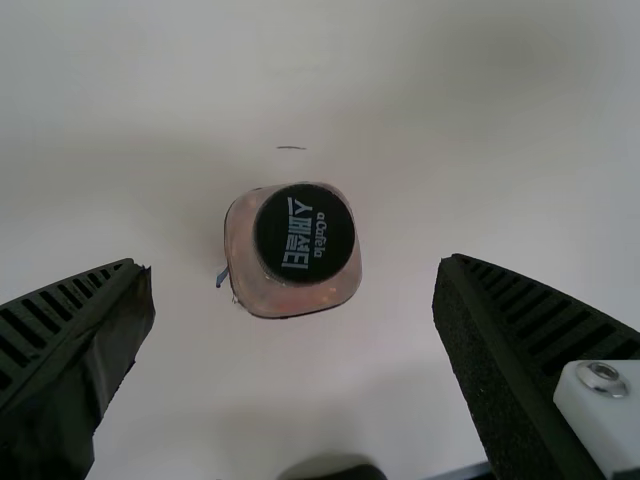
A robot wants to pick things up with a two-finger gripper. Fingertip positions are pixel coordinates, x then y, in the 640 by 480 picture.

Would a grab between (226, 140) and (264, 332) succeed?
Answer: No

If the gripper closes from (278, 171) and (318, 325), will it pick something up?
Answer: Yes

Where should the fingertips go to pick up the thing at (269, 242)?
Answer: [[211, 274], [368, 237]]

